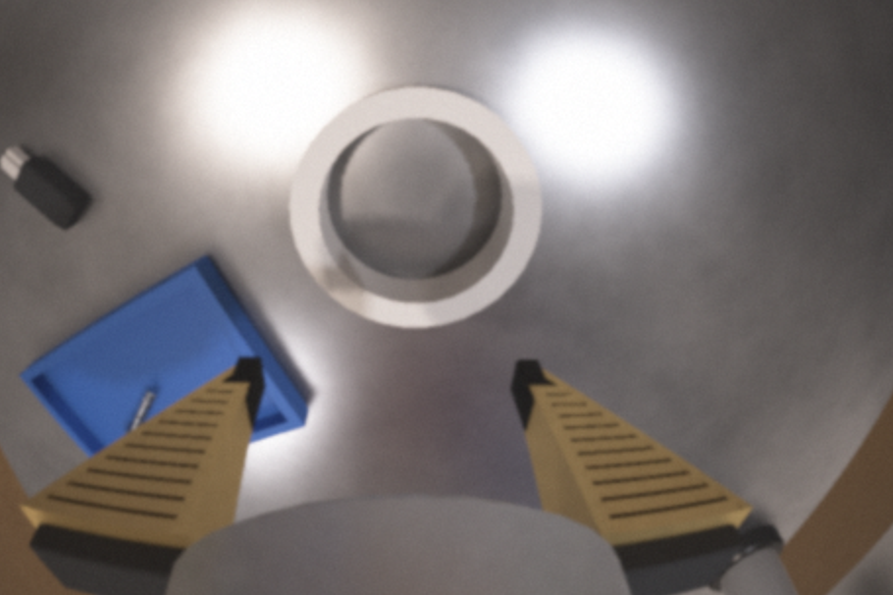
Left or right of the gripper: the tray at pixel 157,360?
I'm going with left.
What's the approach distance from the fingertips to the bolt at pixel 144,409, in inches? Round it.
The bolt at pixel 144,409: 4 in.
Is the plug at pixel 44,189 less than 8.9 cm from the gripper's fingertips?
No
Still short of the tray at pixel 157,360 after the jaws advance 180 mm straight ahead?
No
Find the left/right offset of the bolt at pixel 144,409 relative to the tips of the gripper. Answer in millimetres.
139 mm to the left, more or less.
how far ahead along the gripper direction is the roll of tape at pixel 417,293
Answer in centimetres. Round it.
That'd be 9 cm.
